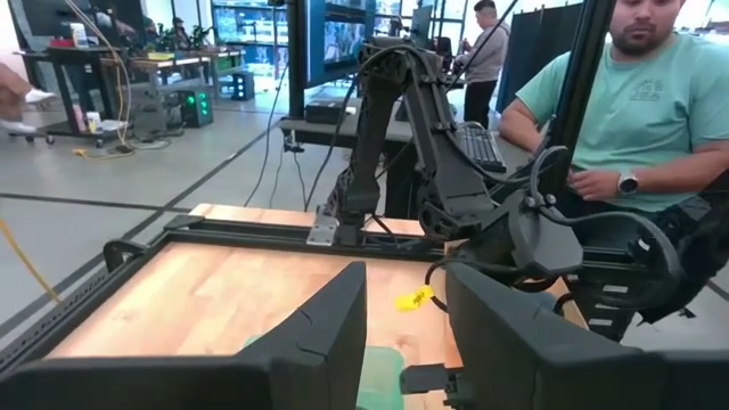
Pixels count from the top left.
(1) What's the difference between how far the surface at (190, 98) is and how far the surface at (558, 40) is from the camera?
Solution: 1.22 m.
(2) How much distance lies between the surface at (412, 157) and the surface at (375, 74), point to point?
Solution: 0.61 m.
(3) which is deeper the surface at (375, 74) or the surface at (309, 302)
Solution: The surface at (375, 74).
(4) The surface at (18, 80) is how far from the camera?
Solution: 3.41 m.
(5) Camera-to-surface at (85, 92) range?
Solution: 3.91 m.
